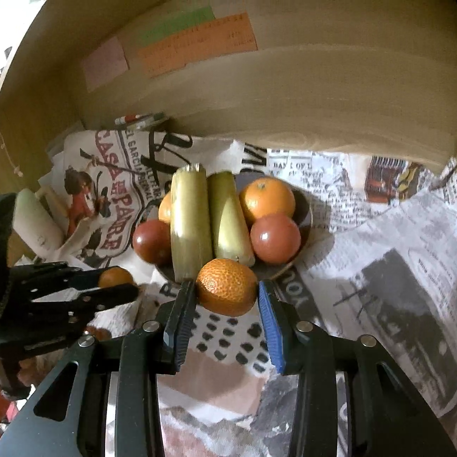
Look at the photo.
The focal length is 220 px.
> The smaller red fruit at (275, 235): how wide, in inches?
1.7 inches.
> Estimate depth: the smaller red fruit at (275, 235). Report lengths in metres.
0.180 metres.
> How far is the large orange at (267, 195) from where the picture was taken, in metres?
0.216 metres.
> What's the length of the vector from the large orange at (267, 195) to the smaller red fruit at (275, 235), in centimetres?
5.4 centimetres.
